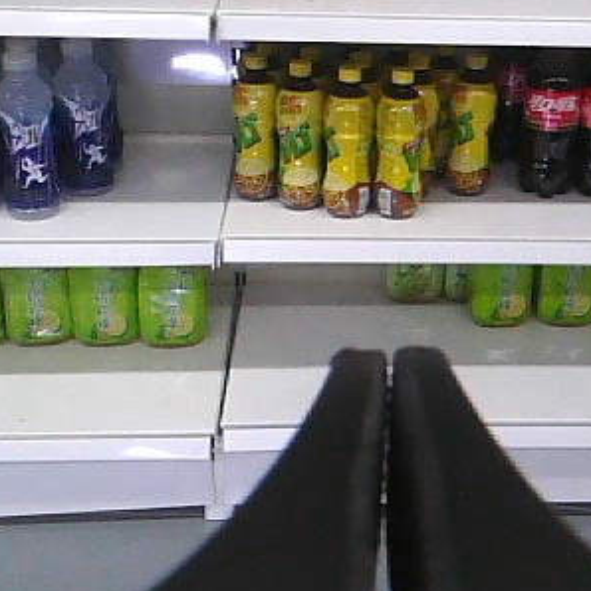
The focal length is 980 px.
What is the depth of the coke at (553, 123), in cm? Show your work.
Real size ≈ 7.2 cm
Endpoints: (525, 121), (576, 125)
Apparent size = √((576 − 525)² + (125 − 121)²) = 51 px
Distance = focal length × real size ÷ apparent size = 980 × 7.2 ÷ 51 = 138.4 cm
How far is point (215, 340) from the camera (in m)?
1.515
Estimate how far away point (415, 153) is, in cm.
131.1
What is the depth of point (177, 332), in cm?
147.8
